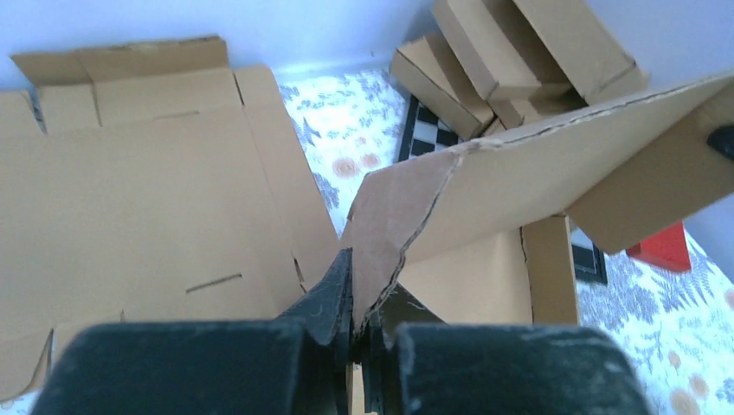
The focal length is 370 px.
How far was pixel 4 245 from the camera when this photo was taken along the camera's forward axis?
0.38 meters

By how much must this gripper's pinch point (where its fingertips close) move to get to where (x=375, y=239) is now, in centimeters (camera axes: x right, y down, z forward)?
(0.4, -1.1, -4.3)

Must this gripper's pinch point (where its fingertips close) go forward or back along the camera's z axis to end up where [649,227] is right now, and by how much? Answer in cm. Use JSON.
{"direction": "forward", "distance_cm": 14.1}

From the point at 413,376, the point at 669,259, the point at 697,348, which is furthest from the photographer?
the point at 669,259

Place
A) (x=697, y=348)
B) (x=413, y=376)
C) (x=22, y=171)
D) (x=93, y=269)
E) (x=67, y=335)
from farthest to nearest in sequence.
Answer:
(x=697, y=348), (x=22, y=171), (x=93, y=269), (x=67, y=335), (x=413, y=376)

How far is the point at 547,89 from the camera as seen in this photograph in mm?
509

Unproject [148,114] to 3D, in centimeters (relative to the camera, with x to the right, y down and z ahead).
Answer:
(-29.7, -13.1, 49.7)

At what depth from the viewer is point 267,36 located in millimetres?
546

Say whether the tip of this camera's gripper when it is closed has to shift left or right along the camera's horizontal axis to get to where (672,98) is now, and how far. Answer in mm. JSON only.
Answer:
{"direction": "right", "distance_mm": 164}

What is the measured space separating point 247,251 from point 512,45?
1.503 ft

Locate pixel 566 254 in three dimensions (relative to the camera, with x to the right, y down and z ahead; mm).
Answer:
(192, 42, 360)

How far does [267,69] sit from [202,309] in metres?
0.37

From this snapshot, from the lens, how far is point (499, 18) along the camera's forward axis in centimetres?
55.2

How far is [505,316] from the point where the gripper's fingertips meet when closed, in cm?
27.4

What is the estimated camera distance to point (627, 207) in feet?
0.97

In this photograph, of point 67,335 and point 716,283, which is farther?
point 716,283

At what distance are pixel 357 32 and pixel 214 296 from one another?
461mm

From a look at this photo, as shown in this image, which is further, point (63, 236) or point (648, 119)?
point (63, 236)

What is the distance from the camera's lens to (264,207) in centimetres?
46.3

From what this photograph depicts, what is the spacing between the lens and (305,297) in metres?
0.09

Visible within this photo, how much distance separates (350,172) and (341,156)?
30 millimetres

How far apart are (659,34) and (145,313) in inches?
32.40

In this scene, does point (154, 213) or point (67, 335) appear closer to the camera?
point (67, 335)

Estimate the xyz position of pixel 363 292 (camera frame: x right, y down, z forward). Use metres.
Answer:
(-0.001, 0.021, 0.095)

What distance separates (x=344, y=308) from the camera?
8.7 cm

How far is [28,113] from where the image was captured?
17.73 inches

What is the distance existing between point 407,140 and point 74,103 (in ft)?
1.46
